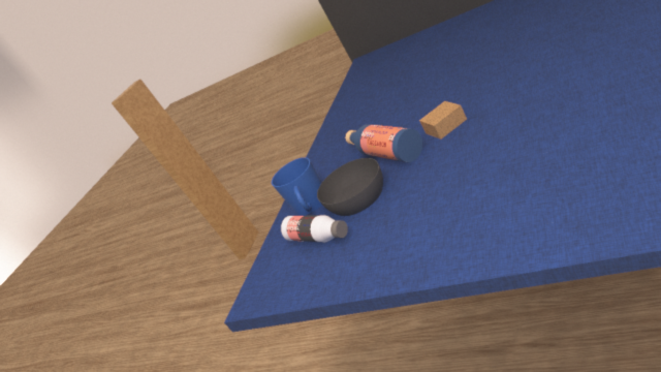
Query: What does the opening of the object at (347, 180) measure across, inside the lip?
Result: 13.0 centimeters
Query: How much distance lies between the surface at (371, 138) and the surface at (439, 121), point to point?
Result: 13.7 centimeters
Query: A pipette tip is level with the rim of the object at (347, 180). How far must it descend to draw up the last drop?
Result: 4.0 centimeters
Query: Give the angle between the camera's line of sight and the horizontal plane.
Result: 27°
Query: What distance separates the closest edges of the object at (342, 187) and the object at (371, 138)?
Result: 2.9 centimeters
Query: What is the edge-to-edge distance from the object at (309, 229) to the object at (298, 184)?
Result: 1.9 centimeters
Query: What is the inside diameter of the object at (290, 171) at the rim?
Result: 8.5 centimeters
